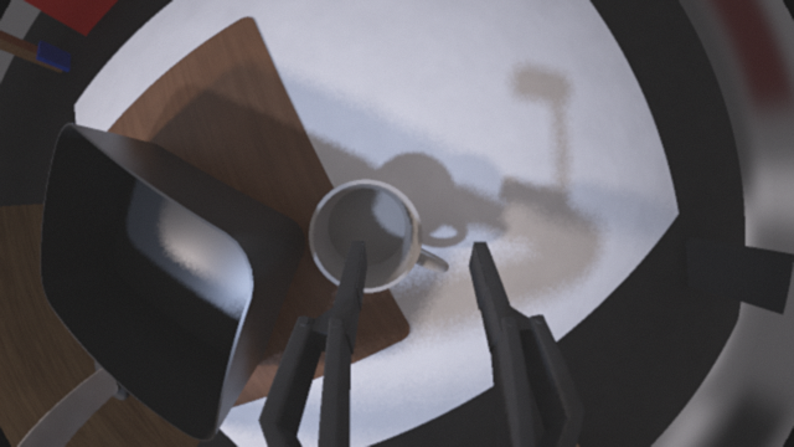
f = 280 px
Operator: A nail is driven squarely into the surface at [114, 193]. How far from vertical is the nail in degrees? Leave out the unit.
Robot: 90
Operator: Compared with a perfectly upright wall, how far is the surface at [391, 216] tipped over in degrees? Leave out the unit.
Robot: 90
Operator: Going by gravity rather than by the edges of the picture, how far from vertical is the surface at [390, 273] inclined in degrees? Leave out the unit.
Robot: 0
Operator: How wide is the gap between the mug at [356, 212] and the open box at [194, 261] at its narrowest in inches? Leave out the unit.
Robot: 0.9
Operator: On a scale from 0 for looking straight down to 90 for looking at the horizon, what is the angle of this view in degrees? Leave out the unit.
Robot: 7
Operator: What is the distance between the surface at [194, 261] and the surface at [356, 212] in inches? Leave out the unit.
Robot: 7.9
